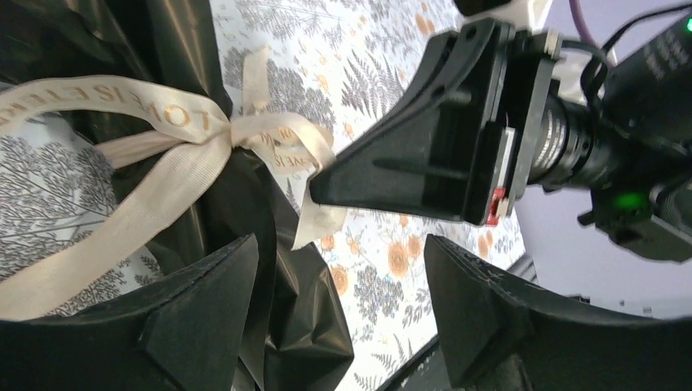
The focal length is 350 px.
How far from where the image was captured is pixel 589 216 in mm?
247

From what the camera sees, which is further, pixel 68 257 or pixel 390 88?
pixel 390 88

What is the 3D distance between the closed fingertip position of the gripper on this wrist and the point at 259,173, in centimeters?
7.8

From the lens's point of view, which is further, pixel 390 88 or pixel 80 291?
pixel 390 88

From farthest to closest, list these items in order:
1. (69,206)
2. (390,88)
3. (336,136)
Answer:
(390,88), (336,136), (69,206)

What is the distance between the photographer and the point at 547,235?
2.532ft

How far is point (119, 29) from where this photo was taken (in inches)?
5.85

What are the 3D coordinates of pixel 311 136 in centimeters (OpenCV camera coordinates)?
(-1.7, -3.0, 16.7)

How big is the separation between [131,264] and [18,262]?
0.051 meters

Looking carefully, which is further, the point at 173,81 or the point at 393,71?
the point at 393,71

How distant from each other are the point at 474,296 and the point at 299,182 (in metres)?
0.249

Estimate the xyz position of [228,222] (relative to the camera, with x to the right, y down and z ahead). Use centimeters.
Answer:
(-6.5, 1.3, 19.2)

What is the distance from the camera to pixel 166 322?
0.239ft

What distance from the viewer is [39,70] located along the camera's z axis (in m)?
0.152

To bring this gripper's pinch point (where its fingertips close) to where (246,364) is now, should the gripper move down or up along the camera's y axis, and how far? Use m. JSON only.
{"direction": "down", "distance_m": 0.075}

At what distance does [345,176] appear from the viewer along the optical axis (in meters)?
0.168

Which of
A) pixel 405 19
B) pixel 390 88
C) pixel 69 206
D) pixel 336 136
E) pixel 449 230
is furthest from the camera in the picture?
pixel 405 19

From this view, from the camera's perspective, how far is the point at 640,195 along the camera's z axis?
21.5 cm

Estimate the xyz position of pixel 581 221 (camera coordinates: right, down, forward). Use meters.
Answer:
(0.170, 0.016, 0.254)

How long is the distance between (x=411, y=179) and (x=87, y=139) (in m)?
0.191

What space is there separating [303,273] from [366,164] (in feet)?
0.320

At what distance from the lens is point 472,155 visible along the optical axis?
17.3 cm

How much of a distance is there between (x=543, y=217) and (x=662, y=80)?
2.195 ft

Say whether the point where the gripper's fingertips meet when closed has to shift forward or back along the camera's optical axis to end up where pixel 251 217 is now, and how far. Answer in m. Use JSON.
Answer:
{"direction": "forward", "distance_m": 0.043}

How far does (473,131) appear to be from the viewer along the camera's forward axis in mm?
173

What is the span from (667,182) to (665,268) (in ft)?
2.049

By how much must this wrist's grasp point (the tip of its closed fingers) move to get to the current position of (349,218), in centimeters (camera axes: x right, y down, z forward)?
(0.4, 0.2, 21.8)
